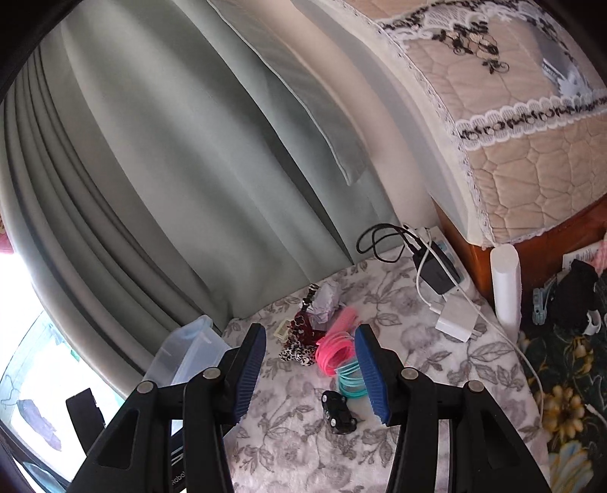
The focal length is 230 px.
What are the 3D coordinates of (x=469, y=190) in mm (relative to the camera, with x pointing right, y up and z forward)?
(186, 88, 210)

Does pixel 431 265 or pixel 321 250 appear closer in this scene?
pixel 431 265

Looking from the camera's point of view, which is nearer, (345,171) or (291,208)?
(345,171)

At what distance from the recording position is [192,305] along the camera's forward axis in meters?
0.65

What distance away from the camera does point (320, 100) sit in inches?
11.97

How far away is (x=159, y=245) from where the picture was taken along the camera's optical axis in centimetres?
53.7

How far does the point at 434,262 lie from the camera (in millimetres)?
269

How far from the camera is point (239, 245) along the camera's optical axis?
520 mm

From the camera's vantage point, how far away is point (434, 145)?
0.680 ft

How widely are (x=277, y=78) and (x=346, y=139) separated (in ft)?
0.52

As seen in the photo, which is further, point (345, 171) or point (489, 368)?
point (345, 171)

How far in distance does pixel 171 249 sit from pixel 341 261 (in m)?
0.44

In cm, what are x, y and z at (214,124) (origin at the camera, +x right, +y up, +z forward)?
(-16.4, 25.2, 33.3)

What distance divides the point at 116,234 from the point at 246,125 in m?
0.47

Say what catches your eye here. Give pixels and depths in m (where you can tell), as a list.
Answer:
- white cylinder (505, 284): 0.193 m
- leopard-print hair clip (296, 355): 0.370 m
- black toy car (338, 412): 0.257 m
- quilt-covered appliance (512, 114)

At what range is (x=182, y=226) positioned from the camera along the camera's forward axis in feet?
1.57

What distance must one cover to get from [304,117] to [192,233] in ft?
1.15

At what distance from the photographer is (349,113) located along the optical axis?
0.36 m
